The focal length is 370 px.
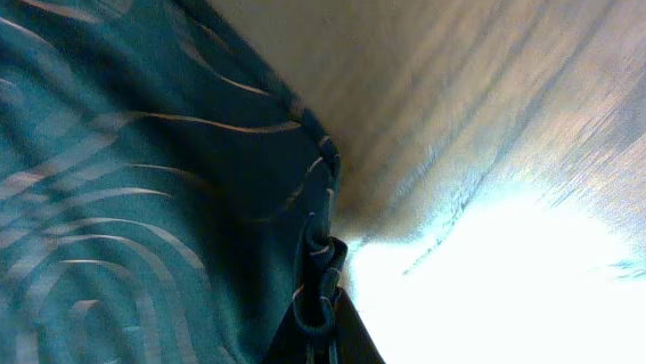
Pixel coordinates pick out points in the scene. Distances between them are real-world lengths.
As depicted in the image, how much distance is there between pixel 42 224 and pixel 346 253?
0.371ft

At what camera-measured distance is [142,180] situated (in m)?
0.125

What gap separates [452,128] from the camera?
107mm

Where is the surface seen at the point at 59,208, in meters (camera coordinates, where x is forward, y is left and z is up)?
(0.132, 0.095, -0.009)

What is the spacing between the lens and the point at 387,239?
0.118 metres

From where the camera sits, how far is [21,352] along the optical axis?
0.153m

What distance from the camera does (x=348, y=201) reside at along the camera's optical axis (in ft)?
0.382

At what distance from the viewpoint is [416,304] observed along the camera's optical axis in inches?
4.77

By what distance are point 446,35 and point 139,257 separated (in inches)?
4.94

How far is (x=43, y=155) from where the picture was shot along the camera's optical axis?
0.418 ft

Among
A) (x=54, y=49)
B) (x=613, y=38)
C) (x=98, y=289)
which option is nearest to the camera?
(x=613, y=38)

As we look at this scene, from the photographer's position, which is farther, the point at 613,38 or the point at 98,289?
the point at 98,289

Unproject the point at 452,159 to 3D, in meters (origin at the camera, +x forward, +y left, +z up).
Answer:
(0.109, -0.038, 0.007)

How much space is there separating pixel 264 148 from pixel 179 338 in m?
0.082

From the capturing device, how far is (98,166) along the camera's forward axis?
0.125m

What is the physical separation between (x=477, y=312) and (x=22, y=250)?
0.167 m

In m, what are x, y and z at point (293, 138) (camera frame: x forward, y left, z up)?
(0.114, 0.009, 0.013)

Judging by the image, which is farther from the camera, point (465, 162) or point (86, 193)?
point (86, 193)

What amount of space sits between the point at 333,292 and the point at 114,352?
4.33 inches

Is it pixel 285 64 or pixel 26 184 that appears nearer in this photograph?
pixel 285 64

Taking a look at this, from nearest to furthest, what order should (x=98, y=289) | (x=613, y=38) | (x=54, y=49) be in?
(x=613, y=38) < (x=54, y=49) < (x=98, y=289)

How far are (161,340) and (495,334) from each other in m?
0.121

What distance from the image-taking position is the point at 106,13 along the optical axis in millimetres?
114
